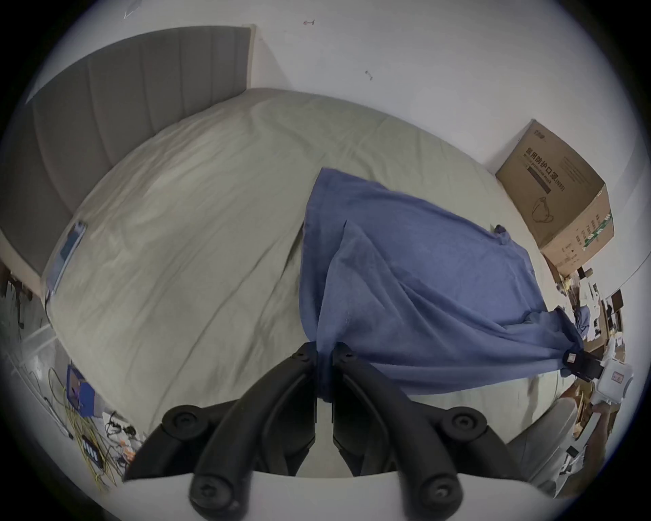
How far from the camera would you say point (296, 141) is?
=> Approximately 0.363 m.
0.5 m — is point (186, 163) closer than that to the camera? Answer yes or no.
=> yes
Camera-to-point (371, 233) range?
=> Point (371, 233) sits about 0.234 m away.
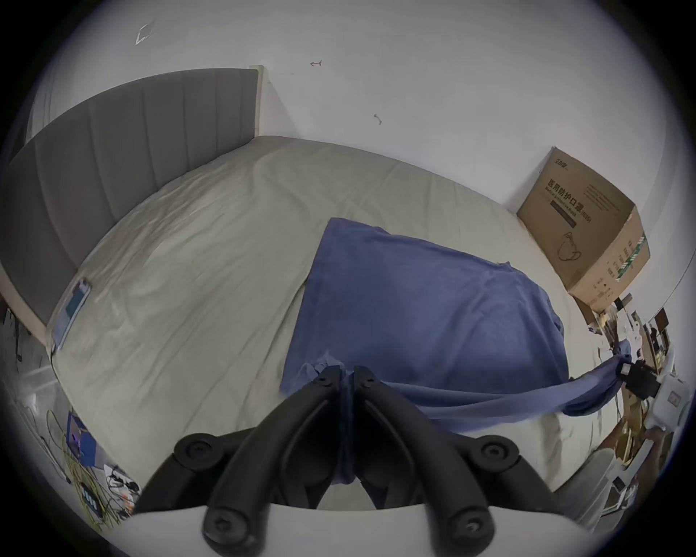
How far from the camera would you say point (442, 217) is?
=> Approximately 0.530 m.
0.069 m — is point (211, 399) closer than that to the camera? Answer yes or no.
=> no
Camera-to-point (214, 426) range?
=> Point (214, 426) sits about 0.148 m away.
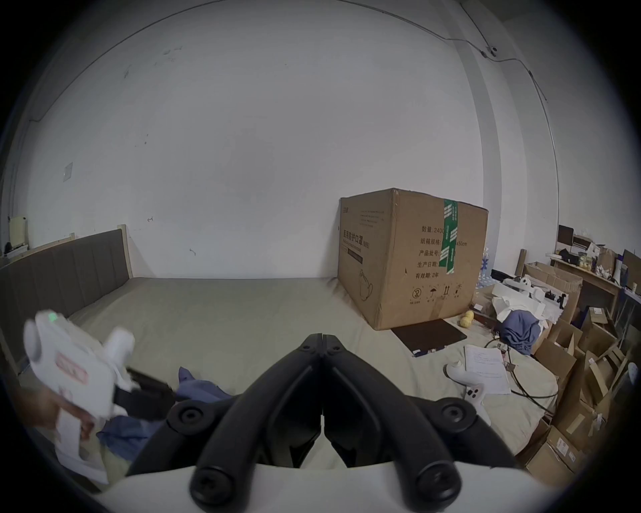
How far from the camera would you say point (470, 300) is?
=> Approximately 0.709 m.
3 m — is point (465, 200) closer than that to the camera? Answer yes or no.
=> yes
Camera-to-point (291, 197) range?
=> Point (291, 197) sits about 1.067 m away.
